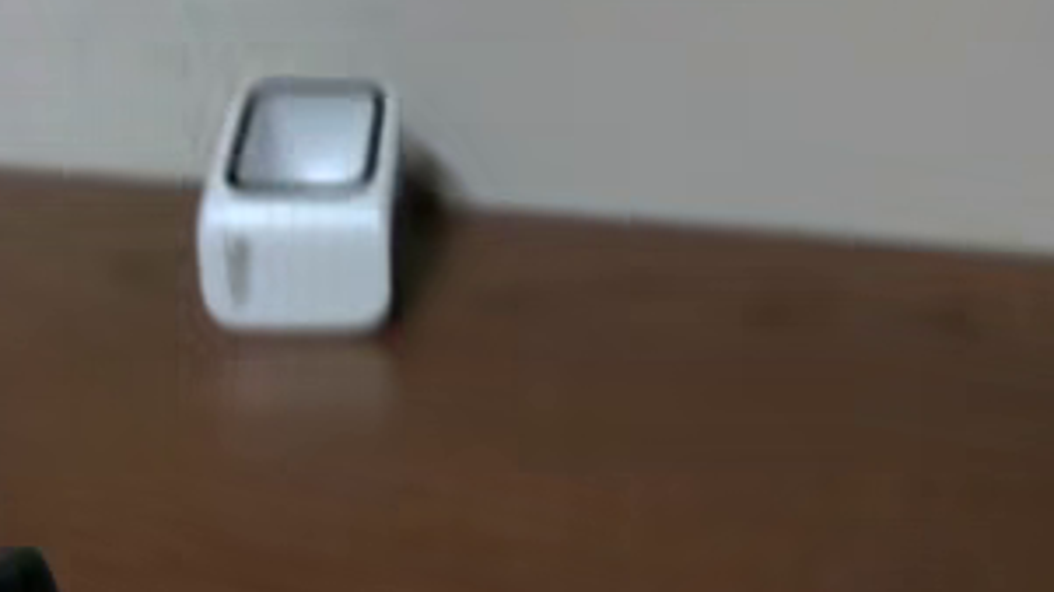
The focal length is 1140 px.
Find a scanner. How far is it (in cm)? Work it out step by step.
Location: (299, 208)
Edges: (201, 204), (397, 204)
Apparent span = 397 - 201 = 196 px
Physical span ≈ 9.0 cm
Depth = focal length × physical span / apparent span = 1140 × 9.0 / 196 = 52.3 cm
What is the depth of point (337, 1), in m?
0.63
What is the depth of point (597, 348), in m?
0.55
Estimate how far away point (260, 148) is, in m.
0.56
